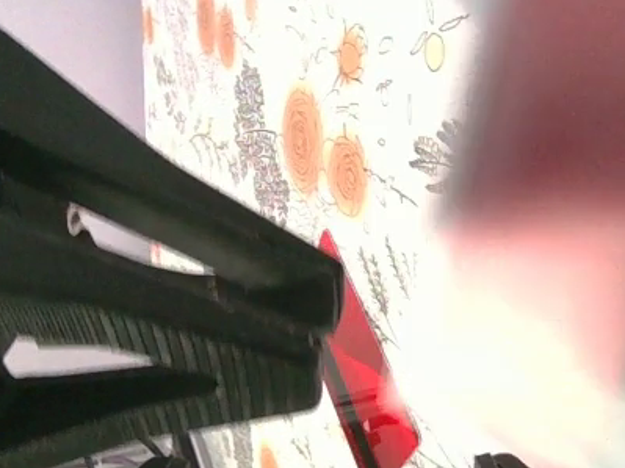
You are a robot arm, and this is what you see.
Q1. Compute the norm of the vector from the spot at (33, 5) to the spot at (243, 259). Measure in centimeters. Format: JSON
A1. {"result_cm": 53.5}

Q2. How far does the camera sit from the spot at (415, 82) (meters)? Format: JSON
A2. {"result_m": 0.179}

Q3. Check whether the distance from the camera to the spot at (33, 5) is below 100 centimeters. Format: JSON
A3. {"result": true}

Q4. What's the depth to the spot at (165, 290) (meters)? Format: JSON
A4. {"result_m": 0.095}

